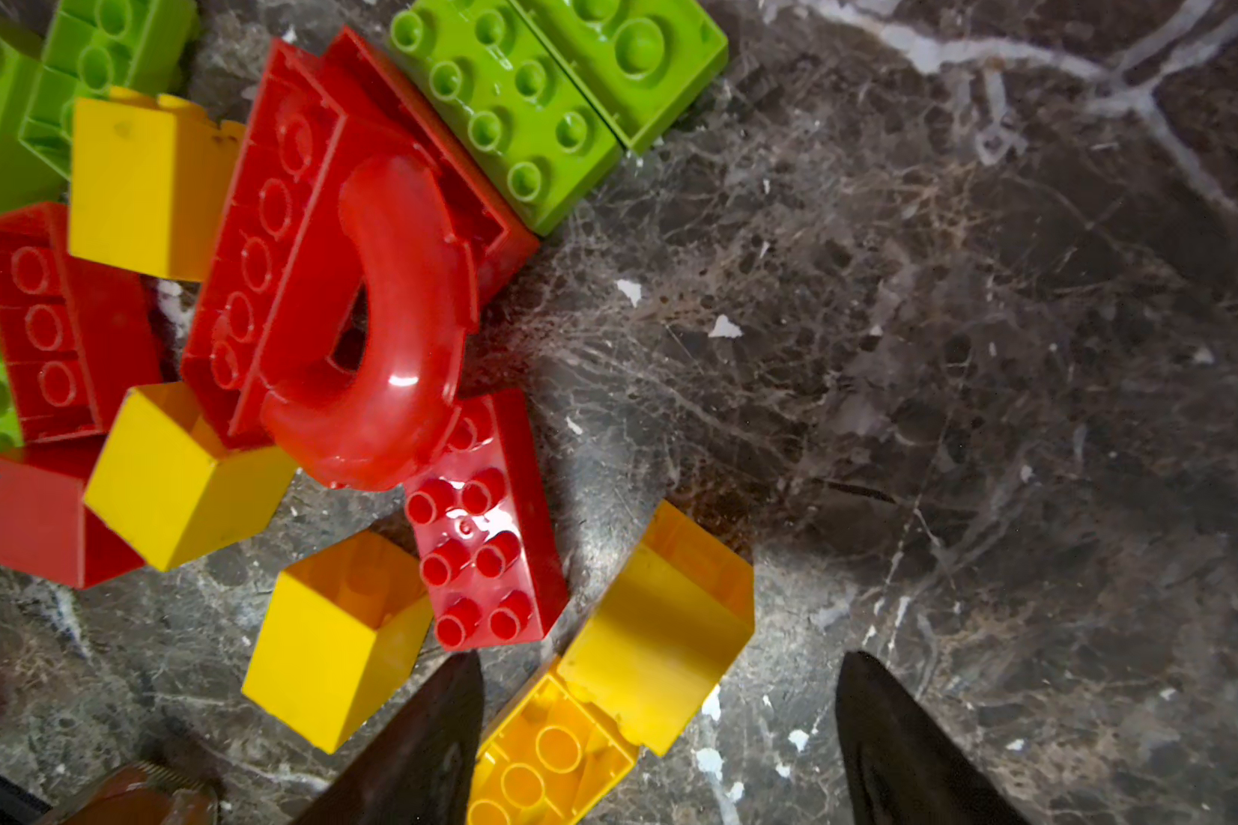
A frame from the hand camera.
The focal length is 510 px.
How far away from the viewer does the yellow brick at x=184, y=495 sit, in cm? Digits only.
13.8
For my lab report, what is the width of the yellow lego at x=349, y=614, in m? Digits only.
0.046
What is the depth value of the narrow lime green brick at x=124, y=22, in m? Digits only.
0.148
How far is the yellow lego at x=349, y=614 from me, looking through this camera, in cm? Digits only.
13.3
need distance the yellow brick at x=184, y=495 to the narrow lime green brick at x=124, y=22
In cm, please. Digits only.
13.1
